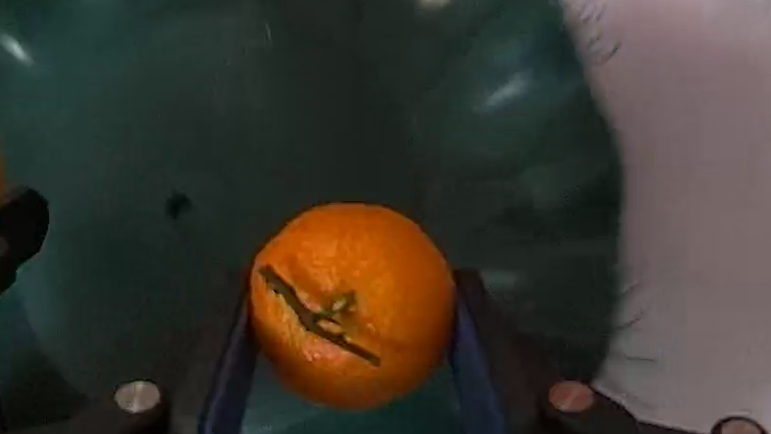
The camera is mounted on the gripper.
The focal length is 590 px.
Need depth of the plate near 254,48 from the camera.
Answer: 18.7 cm
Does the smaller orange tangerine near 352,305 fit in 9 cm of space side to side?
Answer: Yep
